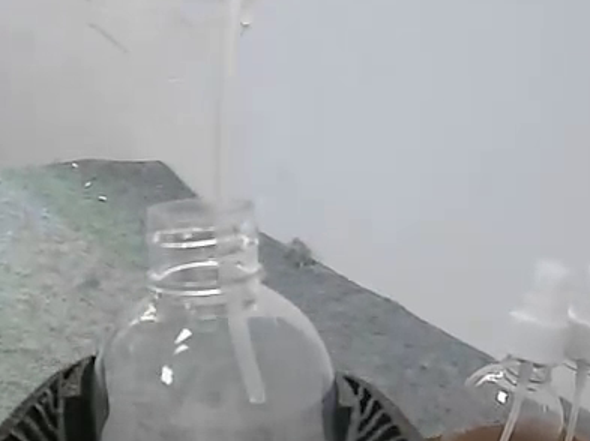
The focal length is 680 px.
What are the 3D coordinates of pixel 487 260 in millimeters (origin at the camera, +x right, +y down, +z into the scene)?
(154, 32, 558)

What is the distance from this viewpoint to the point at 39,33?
982mm

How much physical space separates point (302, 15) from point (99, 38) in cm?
34.9

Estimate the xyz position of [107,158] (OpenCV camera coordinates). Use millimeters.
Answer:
(-252, -84, 896)

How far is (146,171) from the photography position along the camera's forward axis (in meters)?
0.807

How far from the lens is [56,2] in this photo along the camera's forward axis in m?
0.940

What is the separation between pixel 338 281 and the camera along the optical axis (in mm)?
653

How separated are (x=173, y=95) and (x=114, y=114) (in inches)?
4.85

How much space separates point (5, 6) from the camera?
1.036 meters

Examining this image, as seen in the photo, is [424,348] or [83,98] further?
[83,98]

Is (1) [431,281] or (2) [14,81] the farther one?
(2) [14,81]

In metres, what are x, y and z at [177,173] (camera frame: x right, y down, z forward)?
(-0.140, -0.057, 0.805)

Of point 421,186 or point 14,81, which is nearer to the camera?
point 421,186

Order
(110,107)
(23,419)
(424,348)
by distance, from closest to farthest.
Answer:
(23,419) → (424,348) → (110,107)

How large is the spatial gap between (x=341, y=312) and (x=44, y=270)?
26.3 centimetres

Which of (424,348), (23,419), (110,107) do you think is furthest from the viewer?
(110,107)

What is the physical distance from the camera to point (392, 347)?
1.889 feet

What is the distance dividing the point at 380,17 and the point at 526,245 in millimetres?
232

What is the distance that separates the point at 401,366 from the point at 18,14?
2.646 ft

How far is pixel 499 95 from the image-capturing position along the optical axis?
54.1 centimetres

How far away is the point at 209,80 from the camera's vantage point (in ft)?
2.486

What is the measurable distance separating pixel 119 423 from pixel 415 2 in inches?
20.91

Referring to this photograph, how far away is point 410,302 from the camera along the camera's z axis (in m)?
0.608
